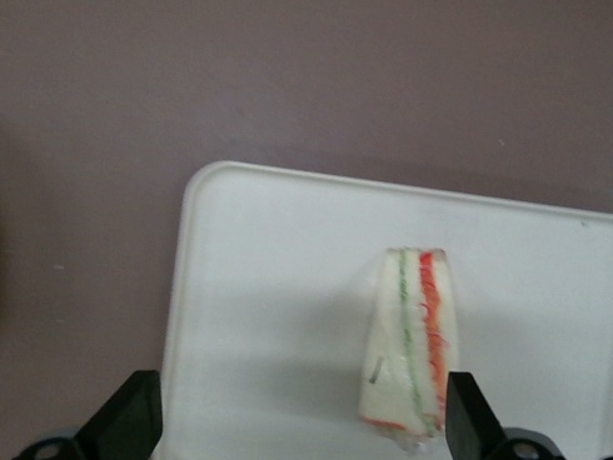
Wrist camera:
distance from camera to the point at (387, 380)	38.6 cm
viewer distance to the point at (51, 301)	39.5 cm
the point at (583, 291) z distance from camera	37.9 cm
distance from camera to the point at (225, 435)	39.3 cm
